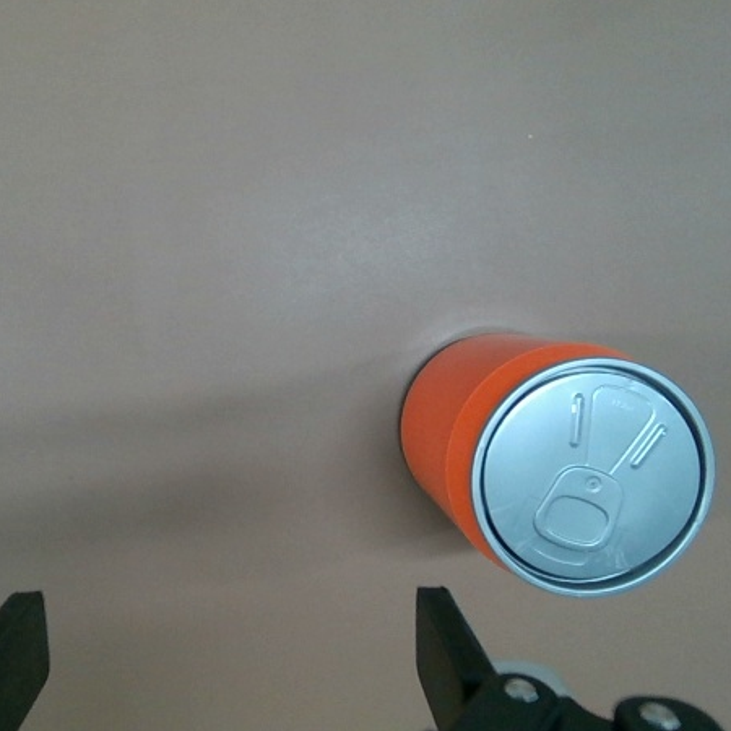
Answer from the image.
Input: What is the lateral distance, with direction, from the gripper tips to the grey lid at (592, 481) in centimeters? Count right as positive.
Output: 22.8
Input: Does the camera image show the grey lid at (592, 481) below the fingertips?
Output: no
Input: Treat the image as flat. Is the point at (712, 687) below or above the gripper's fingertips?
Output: below
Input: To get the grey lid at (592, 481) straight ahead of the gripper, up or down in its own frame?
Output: down
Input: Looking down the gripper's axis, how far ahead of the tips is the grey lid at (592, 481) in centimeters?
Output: 25.2
